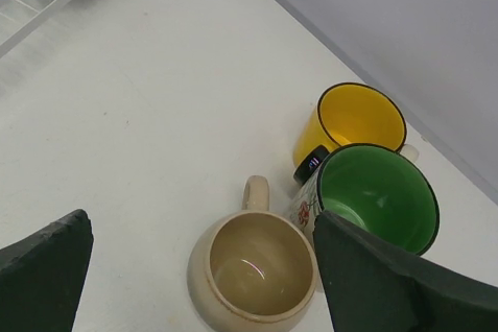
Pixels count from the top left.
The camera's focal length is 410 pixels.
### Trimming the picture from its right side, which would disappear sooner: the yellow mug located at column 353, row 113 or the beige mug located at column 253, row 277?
the yellow mug

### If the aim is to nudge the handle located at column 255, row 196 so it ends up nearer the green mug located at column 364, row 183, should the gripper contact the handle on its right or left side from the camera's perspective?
left

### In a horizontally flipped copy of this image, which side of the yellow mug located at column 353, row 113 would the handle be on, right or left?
right

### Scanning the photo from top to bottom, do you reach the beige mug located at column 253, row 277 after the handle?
yes

